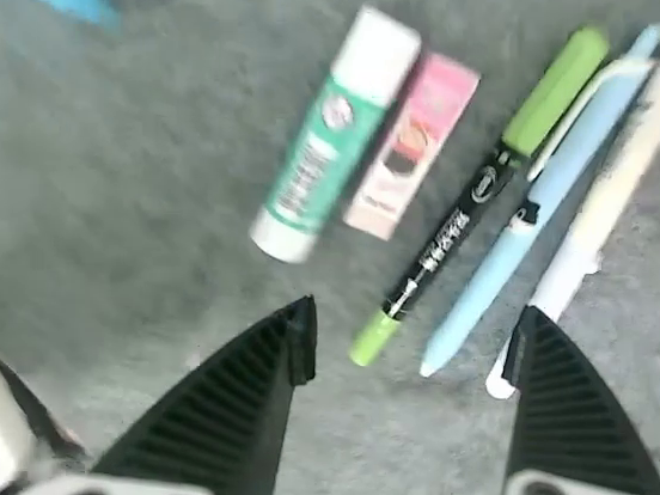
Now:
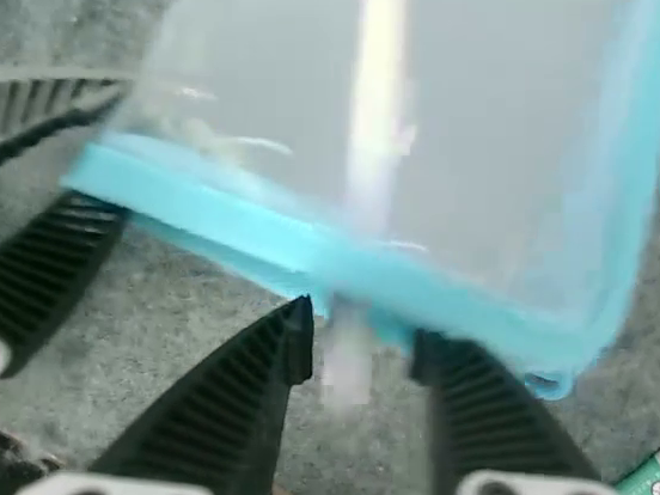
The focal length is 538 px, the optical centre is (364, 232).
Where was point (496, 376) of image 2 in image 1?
on the gripper
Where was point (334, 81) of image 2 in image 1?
out of view
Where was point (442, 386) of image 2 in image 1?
on the gripper
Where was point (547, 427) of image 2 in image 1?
on the gripper
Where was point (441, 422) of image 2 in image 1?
on the gripper
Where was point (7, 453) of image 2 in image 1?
out of view
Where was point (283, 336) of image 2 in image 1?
on the gripper
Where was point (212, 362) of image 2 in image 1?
on the gripper
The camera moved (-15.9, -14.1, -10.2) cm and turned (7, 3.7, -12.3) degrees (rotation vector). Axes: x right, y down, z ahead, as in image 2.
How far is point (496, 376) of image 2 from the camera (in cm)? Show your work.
Match in image 1: it moves with the camera, so can't triangulate
Depth by eye ≈ 10.3 cm
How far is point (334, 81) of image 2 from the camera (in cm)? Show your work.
Match in image 1: out of view, so can't triangulate
Depth by eye ≈ 19.1 cm
